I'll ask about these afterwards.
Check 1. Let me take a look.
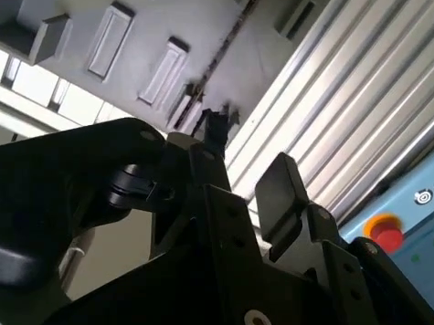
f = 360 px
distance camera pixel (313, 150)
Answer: 338 millimetres
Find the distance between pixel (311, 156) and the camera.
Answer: 341 millimetres
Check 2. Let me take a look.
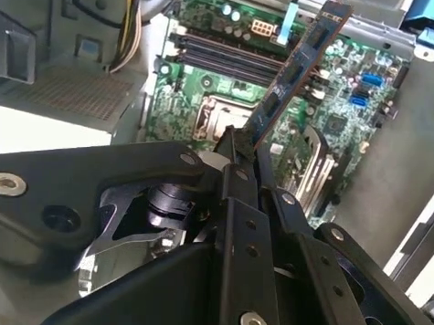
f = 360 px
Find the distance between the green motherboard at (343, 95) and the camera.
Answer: 376 millimetres
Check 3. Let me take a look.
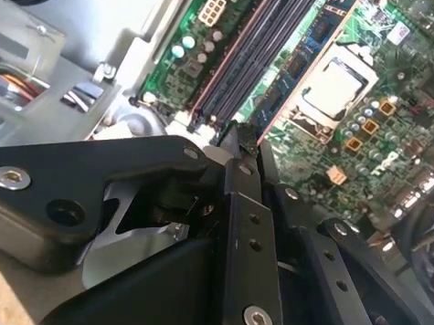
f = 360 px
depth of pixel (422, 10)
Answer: 203 millimetres
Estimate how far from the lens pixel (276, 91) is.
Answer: 271 millimetres
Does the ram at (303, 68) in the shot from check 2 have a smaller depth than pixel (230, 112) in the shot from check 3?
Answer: yes
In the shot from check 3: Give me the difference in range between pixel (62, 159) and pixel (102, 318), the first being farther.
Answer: 25 millimetres
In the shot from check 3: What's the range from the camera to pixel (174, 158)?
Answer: 107 millimetres
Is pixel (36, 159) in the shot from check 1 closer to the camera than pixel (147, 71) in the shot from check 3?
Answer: yes
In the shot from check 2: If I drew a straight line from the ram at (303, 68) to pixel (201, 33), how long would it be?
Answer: 221 millimetres
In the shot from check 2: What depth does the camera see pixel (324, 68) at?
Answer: 346 millimetres
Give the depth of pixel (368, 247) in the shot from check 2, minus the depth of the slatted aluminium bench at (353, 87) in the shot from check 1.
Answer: 54 millimetres
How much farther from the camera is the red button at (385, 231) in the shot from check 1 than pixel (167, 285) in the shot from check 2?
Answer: 251 millimetres
